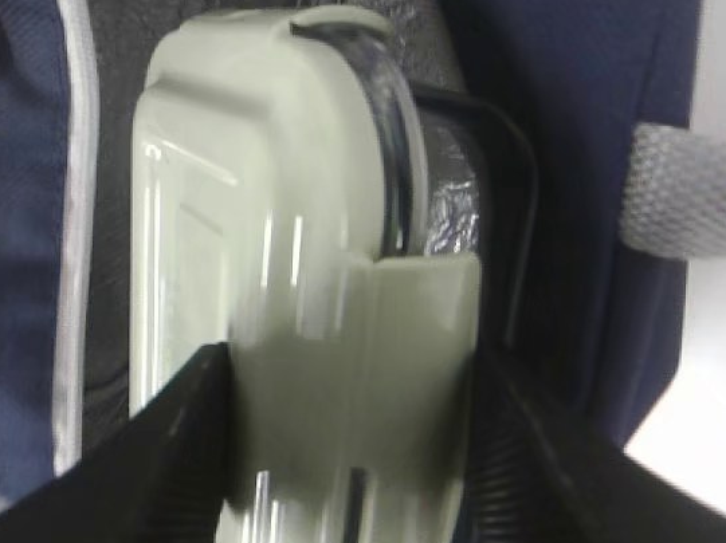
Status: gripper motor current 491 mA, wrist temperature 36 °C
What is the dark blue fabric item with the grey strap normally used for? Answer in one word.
Carrying
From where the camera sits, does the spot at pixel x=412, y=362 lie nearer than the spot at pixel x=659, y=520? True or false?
False
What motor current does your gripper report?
491 mA
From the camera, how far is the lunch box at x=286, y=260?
About 9.8 cm.
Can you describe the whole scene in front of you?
I'm looking closely into a dark blue fabric bag with light piping, a dark lining and a woven grey strap on the right. Inside it is a shiny, pale whitish-green plastic object with rounded edges, and a bright white surface shows beyond the bag. Dark, blurry shapes, probably my gripper's fingers, reach in from the bottom corners.
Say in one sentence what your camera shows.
A glossy, pale whitish-green plastic object sits inside an open dark blue fabric bag with a grey strap, with dark blurry shapes at the bottom edge.
